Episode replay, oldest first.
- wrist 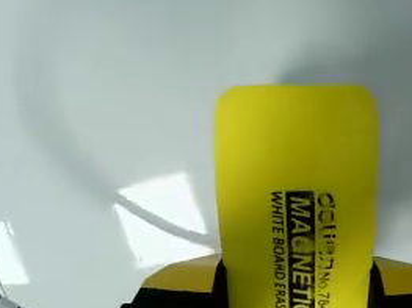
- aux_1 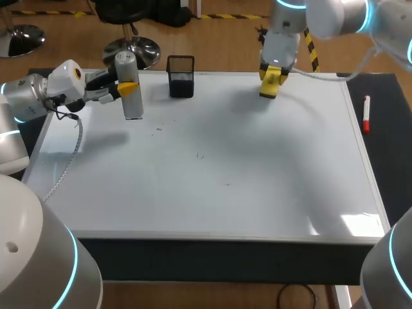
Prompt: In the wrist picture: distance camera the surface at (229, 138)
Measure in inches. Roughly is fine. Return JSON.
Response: {"estimate_in": 4}

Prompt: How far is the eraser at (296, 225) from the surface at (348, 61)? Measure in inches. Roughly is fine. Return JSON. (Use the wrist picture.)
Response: {"estimate_in": 4}

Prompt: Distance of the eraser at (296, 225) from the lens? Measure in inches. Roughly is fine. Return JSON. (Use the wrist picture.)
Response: {"estimate_in": 4}

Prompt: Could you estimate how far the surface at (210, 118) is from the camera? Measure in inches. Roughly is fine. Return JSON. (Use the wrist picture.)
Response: {"estimate_in": 7}

